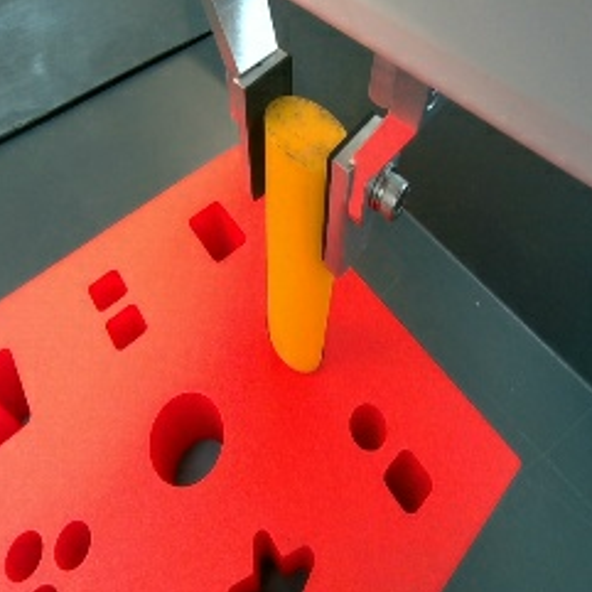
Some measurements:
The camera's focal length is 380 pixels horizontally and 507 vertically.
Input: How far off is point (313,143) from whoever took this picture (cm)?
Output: 12.4 cm.
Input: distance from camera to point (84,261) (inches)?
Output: 9.0 in.
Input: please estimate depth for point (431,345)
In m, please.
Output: 0.266 m.
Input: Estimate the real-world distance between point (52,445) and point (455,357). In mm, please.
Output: 240 mm.
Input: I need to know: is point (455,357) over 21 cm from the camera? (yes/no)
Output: Yes.
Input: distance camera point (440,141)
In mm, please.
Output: 282 mm.
